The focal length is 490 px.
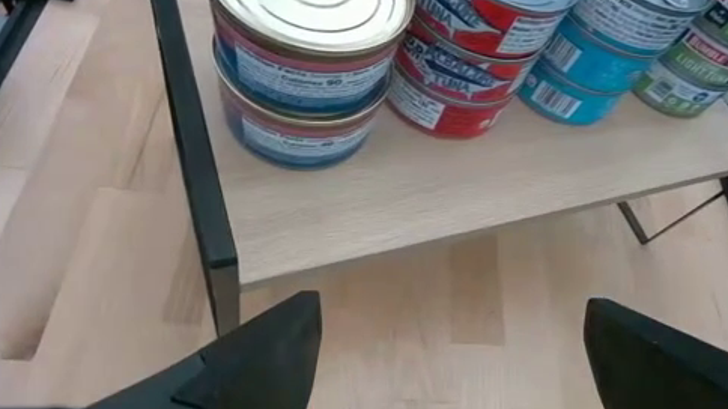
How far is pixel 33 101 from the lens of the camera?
0.416 m

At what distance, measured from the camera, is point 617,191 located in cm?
29.6

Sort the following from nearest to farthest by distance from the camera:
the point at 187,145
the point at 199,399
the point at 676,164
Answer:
the point at 199,399, the point at 187,145, the point at 676,164

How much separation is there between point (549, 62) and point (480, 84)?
67 mm

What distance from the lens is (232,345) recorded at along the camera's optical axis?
0.077 m

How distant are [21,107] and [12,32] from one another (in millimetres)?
82

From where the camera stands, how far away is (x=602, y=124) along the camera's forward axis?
0.323 meters

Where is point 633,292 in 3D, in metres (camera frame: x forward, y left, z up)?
(0.432, -0.255, -0.083)

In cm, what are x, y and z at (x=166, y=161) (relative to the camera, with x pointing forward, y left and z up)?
(40.9, 15.7, 3.4)

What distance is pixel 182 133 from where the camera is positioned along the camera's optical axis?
221 millimetres

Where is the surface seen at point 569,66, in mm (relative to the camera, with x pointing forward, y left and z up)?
(280, -121, 81)

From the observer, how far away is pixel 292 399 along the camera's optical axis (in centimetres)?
8.6

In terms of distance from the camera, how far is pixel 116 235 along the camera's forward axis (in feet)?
1.219

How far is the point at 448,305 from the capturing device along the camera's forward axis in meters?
0.391

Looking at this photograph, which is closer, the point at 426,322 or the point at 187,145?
the point at 187,145

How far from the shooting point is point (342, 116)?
8.86 inches

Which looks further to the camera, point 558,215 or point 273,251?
point 558,215

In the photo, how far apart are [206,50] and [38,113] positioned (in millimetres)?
216

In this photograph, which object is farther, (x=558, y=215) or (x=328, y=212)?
(x=558, y=215)

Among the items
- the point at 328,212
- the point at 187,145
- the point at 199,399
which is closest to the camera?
the point at 199,399

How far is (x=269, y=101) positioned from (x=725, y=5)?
275 millimetres

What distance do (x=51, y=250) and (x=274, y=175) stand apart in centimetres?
20.8

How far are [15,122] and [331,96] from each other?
12.49 inches
